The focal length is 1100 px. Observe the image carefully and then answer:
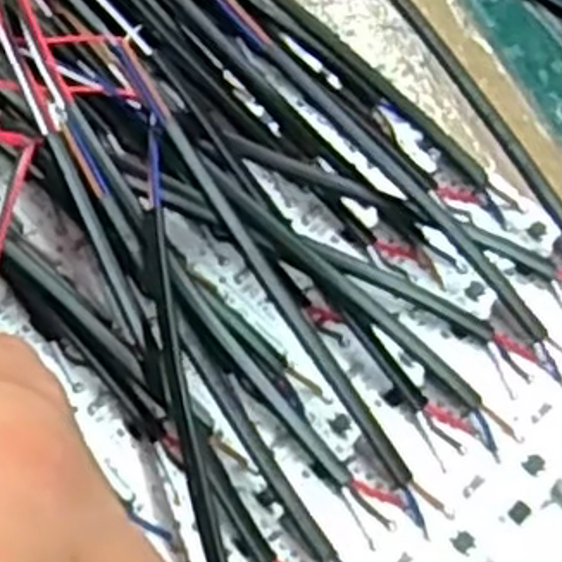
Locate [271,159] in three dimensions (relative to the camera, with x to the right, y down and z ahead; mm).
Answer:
(-3, -33, 295)

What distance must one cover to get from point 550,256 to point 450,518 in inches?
2.94

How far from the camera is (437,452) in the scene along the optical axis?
276 millimetres

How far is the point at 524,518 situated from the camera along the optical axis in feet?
0.879

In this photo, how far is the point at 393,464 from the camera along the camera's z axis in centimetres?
27.0

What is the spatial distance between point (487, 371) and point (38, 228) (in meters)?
0.129

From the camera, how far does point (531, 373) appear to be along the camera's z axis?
0.283m

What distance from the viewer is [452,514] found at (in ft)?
0.884

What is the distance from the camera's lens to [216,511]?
27.1 cm

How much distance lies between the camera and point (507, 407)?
280 millimetres

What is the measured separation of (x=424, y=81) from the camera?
1.067 ft

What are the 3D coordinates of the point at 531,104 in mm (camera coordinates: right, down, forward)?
(75, -53, 322)

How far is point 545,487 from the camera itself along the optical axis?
0.271 m

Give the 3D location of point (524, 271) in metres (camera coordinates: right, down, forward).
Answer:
(0.065, -0.003, 0.294)
